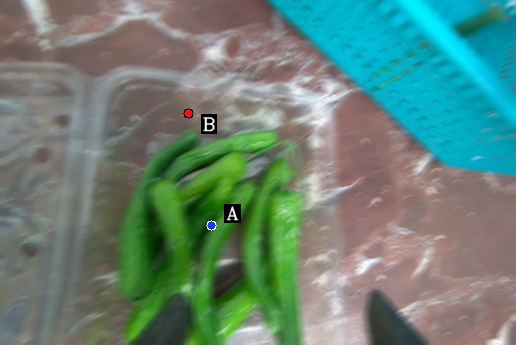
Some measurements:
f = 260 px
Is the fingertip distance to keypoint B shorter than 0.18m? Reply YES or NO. YES.
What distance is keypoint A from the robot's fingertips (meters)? 0.082
